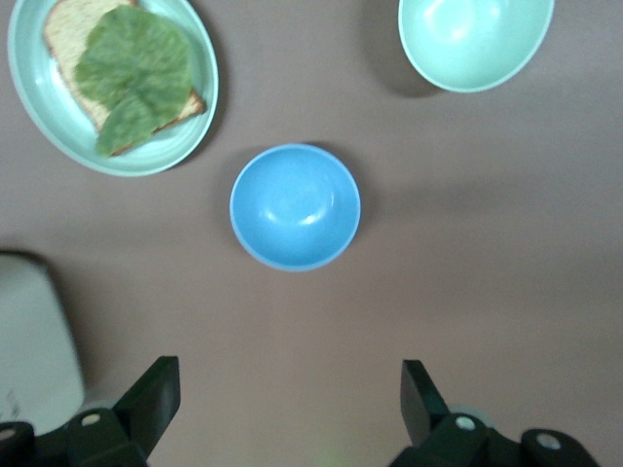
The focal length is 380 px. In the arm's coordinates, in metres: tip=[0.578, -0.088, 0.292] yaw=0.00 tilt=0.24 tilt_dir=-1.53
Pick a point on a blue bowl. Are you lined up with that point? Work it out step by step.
Blue bowl: at (294, 206)
Going straight down, the gripper lands at: (302, 210)
Offset right in the image ≈ -0.009 m
Offset up in the image ≈ 0.005 m
Image right, in the arm's axes = (cos(yaw), sin(yaw)) = (cos(0.00), sin(0.00)) = (1.000, 0.000)
Image up, in the arm's axes = (-sin(yaw), cos(yaw)) = (0.000, 1.000)
Move = offset right · image right + offset up · image up = -0.009 · (1.000, 0.000) + 0.005 · (0.000, 1.000) = (-0.009, 0.005) m
Target = tip + move = (0.578, -0.088) + (-0.009, 0.005) = (0.569, -0.083) m
Length of the move = √((-0.009)² + 0.005²) = 0.010 m
Lined up (within 0.02 m)? 0.010 < 0.02, so yes
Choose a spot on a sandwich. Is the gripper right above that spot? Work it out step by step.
Sandwich: at (134, 73)
Going straight down, the gripper lands at: (302, 210)
Offset right in the image ≈ -0.157 m
Offset up in the image ≈ 0.149 m
Image right, in the arm's axes = (cos(yaw), sin(yaw)) = (cos(0.00), sin(0.00)) = (1.000, 0.000)
Image up, in the arm's axes = (-sin(yaw), cos(yaw)) = (0.000, 1.000)
Move = offset right · image right + offset up · image up = -0.157 · (1.000, 0.000) + 0.149 · (0.000, 1.000) = (-0.157, 0.149) m
Target = tip + move = (0.578, -0.088) + (-0.157, 0.149) = (0.421, 0.061) m
Length of the move = √((-0.157)² + 0.149²) = 0.216 m
Lined up (within 0.02 m)? 0.216 ≥ 0.02, so no
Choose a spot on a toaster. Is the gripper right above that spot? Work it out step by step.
Toaster: at (34, 341)
Going straight down, the gripper lands at: (302, 210)
Offset right in the image ≈ -0.308 m
Offset up in the image ≈ -0.130 m
Image right, in the arm's axes = (cos(yaw), sin(yaw)) = (cos(0.00), sin(0.00)) = (1.000, 0.000)
Image up, in the arm's axes = (-sin(yaw), cos(yaw)) = (0.000, 1.000)
Move = offset right · image right + offset up · image up = -0.308 · (1.000, 0.000) + (-0.130) · (0.000, 1.000) = (-0.308, -0.130) m
Target = tip + move = (0.578, -0.088) + (-0.308, -0.130) = (0.270, -0.218) m
Length of the move = √((-0.308)² + (-0.130)²) = 0.334 m
Lined up (within 0.02 m)? 0.334 ≥ 0.02, so no
